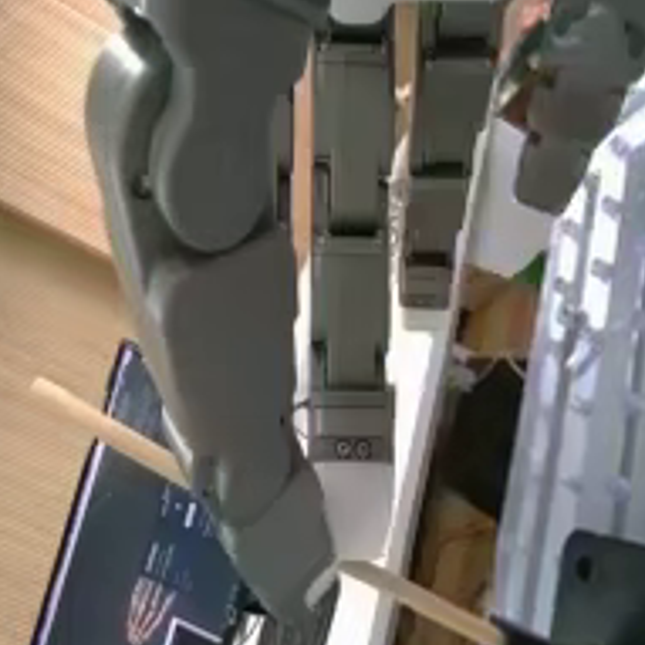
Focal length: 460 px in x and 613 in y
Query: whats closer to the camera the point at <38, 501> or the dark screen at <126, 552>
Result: The dark screen at <126, 552>.
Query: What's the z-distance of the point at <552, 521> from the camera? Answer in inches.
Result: 7.7 inches.
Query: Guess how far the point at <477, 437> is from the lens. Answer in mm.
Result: 828 millimeters.
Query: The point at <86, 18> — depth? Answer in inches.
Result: 84.3 inches.
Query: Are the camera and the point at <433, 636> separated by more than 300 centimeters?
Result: No.
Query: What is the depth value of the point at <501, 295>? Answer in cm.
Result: 186.0 centimeters.
